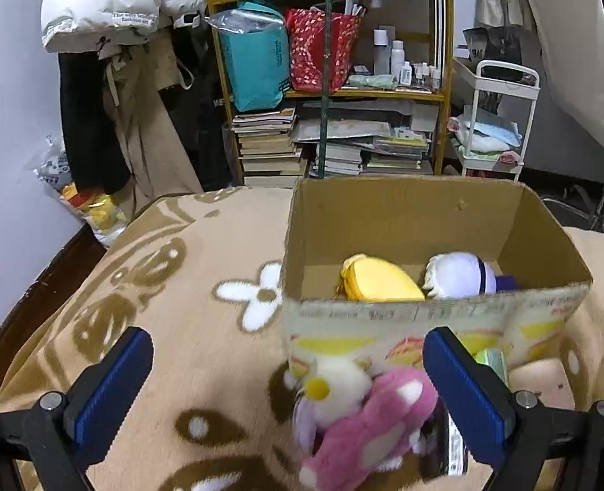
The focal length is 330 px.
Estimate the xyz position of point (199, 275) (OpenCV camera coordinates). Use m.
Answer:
(-0.119, 0.035, 0.370)

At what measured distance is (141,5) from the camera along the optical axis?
0.510 meters

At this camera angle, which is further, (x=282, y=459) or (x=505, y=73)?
(x=505, y=73)

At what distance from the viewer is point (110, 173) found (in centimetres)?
87.4

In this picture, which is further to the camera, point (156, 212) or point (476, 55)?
point (476, 55)

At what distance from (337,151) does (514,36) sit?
0.667 meters

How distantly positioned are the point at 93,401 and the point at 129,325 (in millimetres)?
300

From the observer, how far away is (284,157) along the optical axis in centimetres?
103.9

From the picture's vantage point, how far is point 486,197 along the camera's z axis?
0.970 ft

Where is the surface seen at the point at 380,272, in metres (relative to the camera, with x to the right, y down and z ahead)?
(0.070, 0.024, 0.288)

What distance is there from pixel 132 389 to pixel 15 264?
1143 mm

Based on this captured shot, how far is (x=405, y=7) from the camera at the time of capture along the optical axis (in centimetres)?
88.1

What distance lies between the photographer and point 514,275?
1.017 feet

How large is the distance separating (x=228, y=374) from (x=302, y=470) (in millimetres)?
123

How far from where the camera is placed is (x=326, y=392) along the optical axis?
0.199 m

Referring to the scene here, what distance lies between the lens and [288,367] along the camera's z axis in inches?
10.74

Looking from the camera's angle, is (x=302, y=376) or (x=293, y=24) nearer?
(x=302, y=376)
